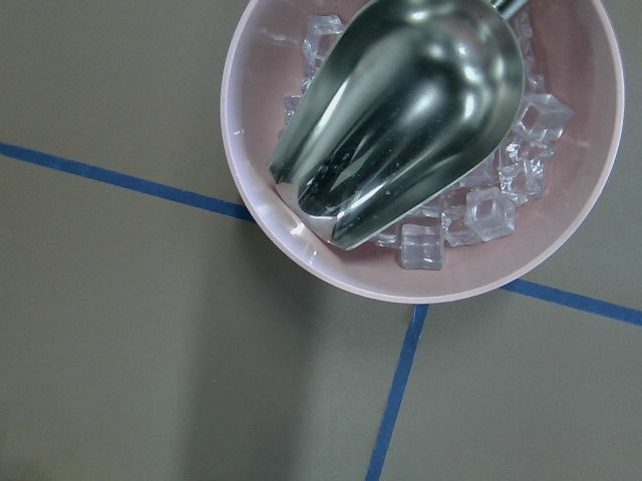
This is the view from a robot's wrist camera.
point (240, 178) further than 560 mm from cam no
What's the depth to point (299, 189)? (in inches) 10.7 in
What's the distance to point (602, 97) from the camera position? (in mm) 242 mm
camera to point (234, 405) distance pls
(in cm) 35.2 cm
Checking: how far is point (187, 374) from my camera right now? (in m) 0.353 m
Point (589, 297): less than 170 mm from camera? no
